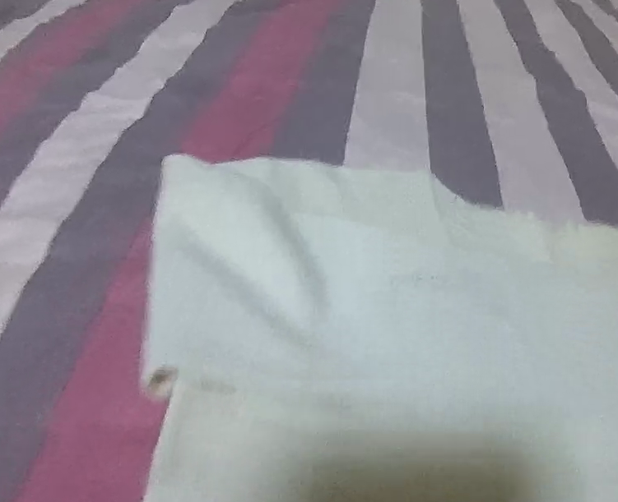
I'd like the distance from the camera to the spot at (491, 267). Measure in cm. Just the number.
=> 32.0
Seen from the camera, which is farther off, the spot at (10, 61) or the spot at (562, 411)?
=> spot at (10, 61)
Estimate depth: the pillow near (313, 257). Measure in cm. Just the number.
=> Not found.
